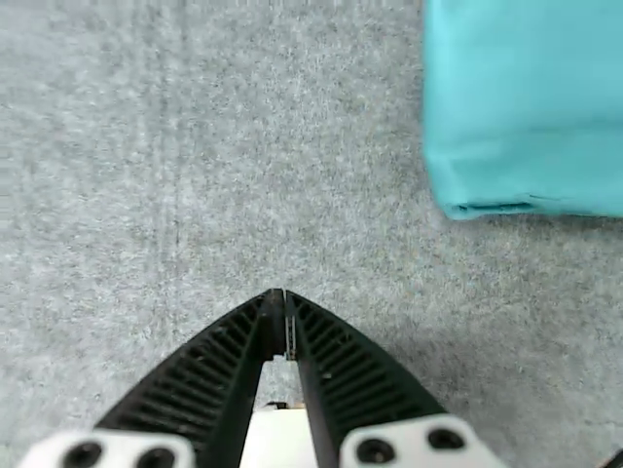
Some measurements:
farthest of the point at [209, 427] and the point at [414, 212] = point at [414, 212]
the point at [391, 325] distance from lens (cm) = 24.6
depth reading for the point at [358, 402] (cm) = 8.7
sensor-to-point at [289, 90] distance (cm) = 22.1
